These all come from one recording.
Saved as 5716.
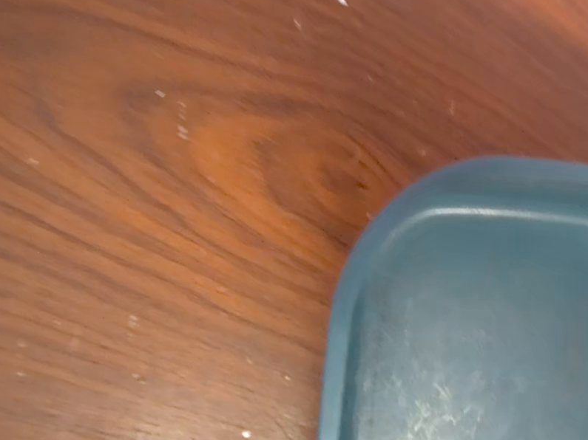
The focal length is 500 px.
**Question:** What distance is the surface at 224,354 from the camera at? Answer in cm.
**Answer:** 20.7 centimetres

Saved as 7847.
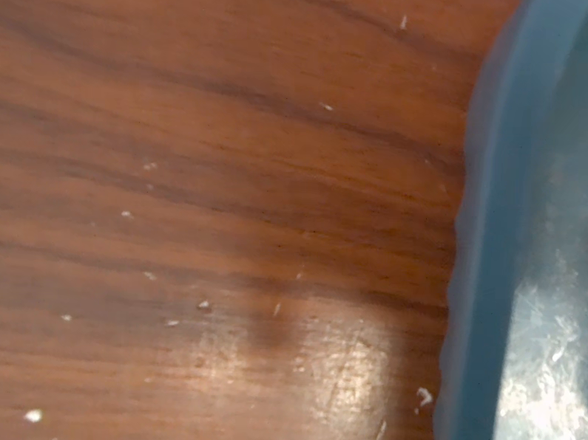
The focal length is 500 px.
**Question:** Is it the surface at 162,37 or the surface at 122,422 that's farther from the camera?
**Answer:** the surface at 122,422

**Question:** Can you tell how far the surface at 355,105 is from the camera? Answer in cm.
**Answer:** 10.7 centimetres

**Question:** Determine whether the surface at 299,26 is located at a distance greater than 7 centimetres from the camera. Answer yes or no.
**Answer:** yes

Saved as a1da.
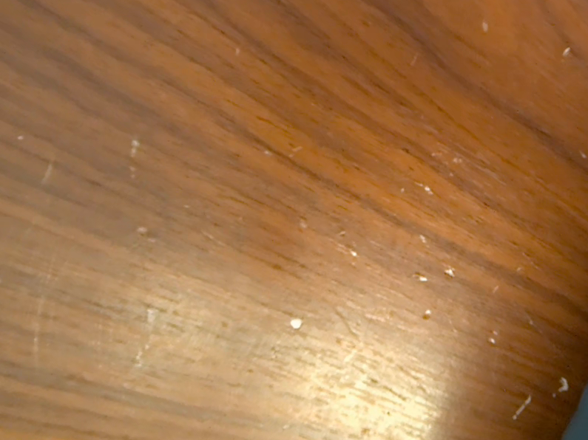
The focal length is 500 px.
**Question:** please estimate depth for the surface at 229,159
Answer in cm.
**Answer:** 13.4 centimetres

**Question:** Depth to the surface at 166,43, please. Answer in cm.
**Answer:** 12.6 centimetres

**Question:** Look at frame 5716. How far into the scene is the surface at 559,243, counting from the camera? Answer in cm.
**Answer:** 19.6 centimetres

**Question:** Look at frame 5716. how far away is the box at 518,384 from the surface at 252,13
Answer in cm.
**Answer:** 17.8 centimetres

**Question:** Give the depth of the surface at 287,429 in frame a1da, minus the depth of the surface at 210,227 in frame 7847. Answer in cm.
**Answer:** 3.7 centimetres

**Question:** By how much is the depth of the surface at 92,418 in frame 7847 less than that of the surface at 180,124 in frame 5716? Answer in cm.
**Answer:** 6.2 centimetres

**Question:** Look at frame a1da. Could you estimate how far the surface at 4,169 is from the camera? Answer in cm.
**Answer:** 13.7 centimetres

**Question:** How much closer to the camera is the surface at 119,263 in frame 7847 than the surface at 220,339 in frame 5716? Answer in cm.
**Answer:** 8.2 centimetres

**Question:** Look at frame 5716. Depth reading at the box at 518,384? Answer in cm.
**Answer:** 20.3 centimetres

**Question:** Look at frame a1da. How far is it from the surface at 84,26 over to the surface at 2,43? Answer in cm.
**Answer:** 1.6 centimetres

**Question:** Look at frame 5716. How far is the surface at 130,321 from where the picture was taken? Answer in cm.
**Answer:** 20.6 centimetres

